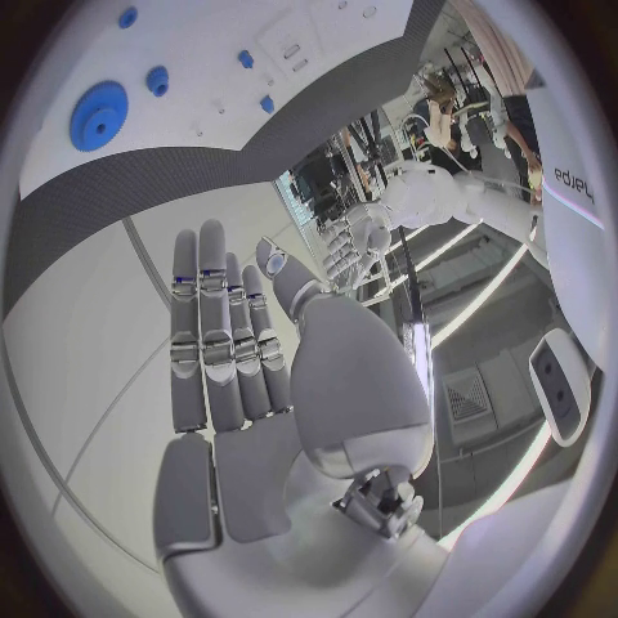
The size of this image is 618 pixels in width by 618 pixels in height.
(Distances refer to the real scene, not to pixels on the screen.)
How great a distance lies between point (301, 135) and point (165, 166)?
1.207 feet

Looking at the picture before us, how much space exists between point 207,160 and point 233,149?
0.06m

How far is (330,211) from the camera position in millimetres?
1815

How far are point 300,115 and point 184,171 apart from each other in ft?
0.88

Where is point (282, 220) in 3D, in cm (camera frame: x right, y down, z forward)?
(-16.3, -57.7, 133.8)

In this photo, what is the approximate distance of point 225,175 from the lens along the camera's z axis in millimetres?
377

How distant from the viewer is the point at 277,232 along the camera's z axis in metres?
1.31

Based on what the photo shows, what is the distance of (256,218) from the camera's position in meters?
1.21

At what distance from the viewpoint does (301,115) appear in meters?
0.30

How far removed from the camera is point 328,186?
64.21 inches

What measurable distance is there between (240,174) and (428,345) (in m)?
0.77

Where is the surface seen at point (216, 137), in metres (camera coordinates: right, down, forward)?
(-0.147, -0.237, 0.220)

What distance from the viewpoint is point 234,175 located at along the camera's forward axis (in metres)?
0.41

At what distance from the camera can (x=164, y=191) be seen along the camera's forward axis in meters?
0.24

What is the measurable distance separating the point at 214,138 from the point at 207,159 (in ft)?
0.19

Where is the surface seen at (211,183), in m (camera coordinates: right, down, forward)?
(-0.232, -0.257, 0.363)

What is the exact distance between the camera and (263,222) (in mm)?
1246
